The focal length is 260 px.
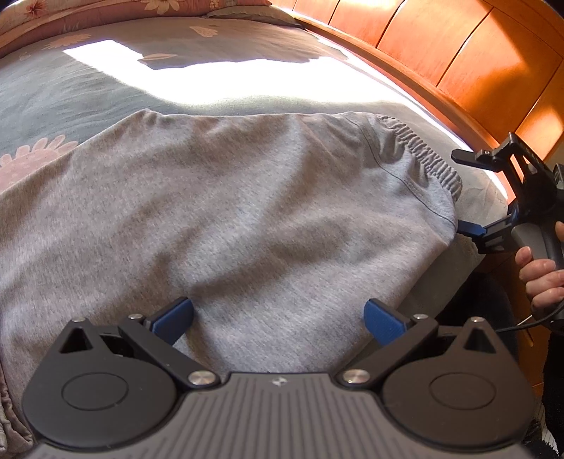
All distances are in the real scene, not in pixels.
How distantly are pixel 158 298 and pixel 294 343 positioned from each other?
0.272 ft

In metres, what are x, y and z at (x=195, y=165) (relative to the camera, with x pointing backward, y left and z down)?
(-0.203, 0.069, -0.060)

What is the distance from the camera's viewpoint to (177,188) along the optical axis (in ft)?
0.610

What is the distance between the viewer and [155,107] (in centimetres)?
25.3

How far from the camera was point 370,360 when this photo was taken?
0.220 ft

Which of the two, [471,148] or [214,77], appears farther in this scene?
[471,148]

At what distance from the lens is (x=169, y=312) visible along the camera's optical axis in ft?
0.366

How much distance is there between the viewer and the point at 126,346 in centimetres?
8.1

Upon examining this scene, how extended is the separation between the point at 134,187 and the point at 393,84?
2.518 ft

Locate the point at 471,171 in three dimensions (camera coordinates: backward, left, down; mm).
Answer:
(-415, -388, -135)

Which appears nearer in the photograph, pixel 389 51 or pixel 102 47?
pixel 102 47

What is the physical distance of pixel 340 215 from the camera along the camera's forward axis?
215 mm

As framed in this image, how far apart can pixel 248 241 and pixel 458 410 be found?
0.152 metres

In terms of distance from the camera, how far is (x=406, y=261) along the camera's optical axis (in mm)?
196

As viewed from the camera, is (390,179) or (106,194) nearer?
(106,194)

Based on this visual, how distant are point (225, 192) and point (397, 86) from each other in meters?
0.735

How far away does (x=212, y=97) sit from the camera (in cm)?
29.3
